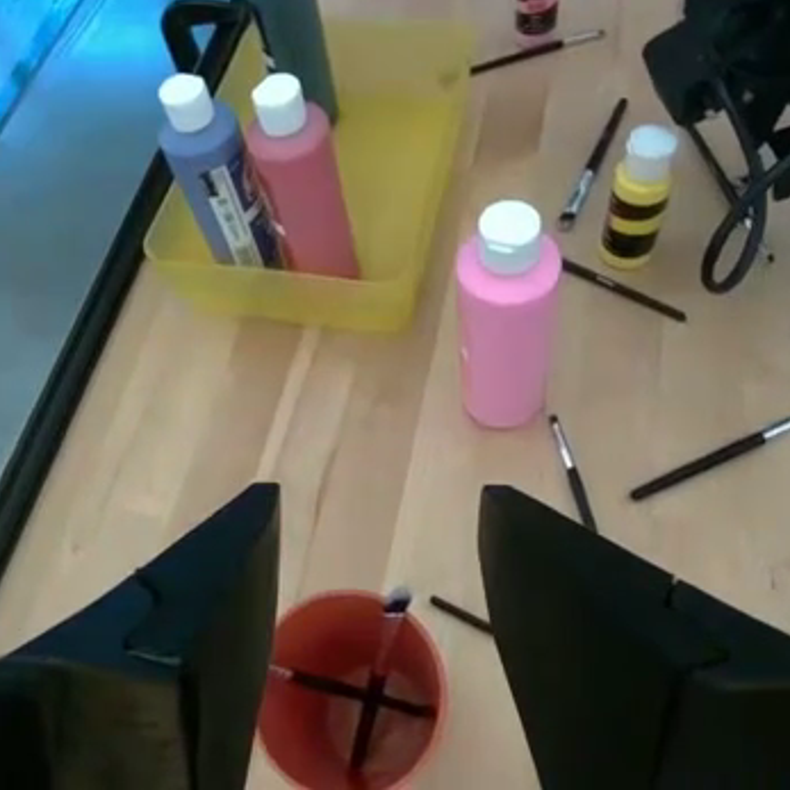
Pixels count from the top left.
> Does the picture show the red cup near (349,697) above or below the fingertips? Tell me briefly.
The red cup near (349,697) appears below the fingertips in the picture.
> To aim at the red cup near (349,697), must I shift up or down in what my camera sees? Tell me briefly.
Down, in its own frame.
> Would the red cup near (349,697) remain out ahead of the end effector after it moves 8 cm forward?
Yes.
